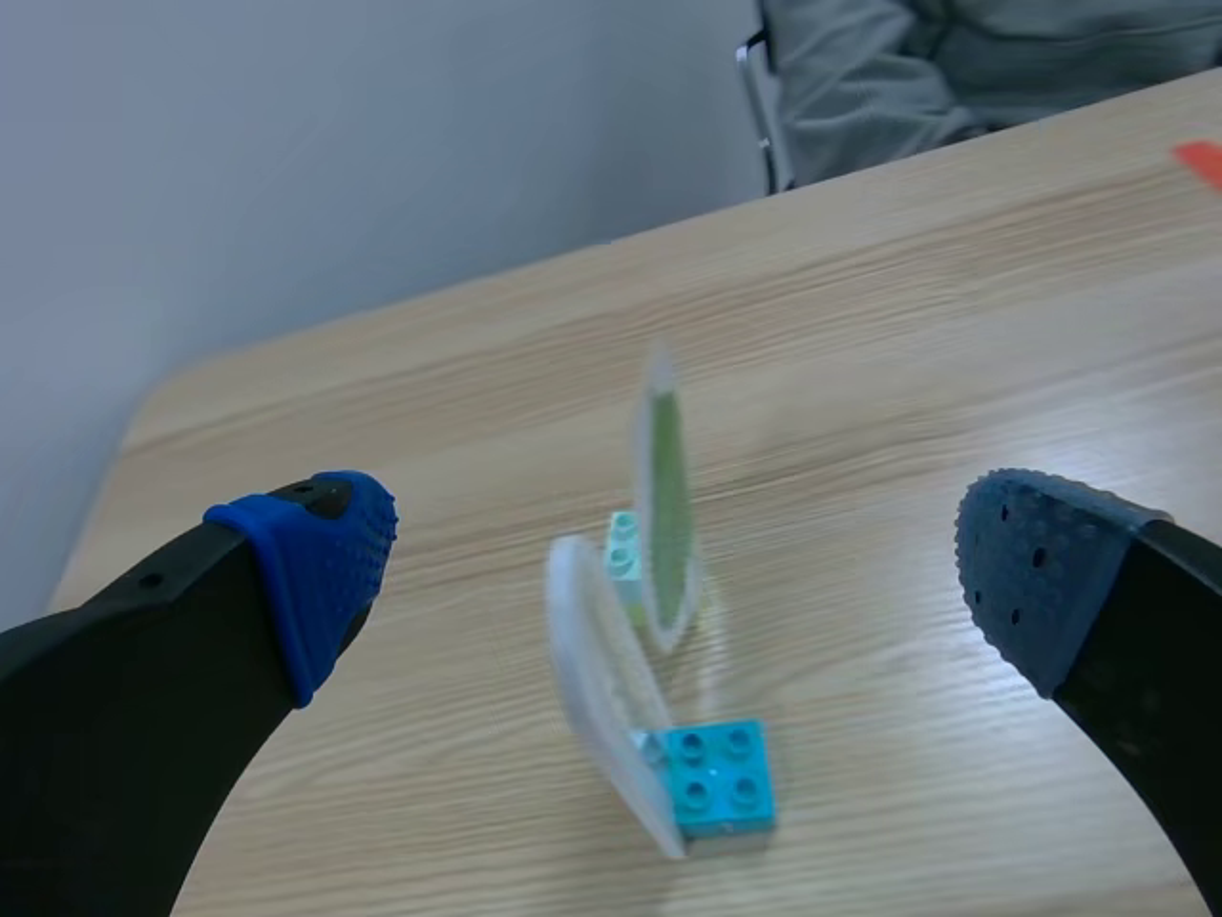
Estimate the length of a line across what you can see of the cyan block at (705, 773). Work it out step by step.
True span ≈ 3.6 cm
Edge pixels: (700, 725), (712, 835)
Apparent span = sqrt((712 - 700)^2 + (835 - 725)^2) = 111 px
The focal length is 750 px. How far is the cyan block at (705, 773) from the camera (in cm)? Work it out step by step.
Distance from the camera = focal length * true span / apparent span = 750 * 3.6 / 111 = 24.3 cm
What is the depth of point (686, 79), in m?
0.753
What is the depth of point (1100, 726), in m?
0.087
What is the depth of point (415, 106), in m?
0.585
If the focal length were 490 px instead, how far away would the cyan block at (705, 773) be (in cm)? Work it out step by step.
Distance from the camera = focal length * true span / apparent span = 490 * 3.6 / 111 = 15.9 cm
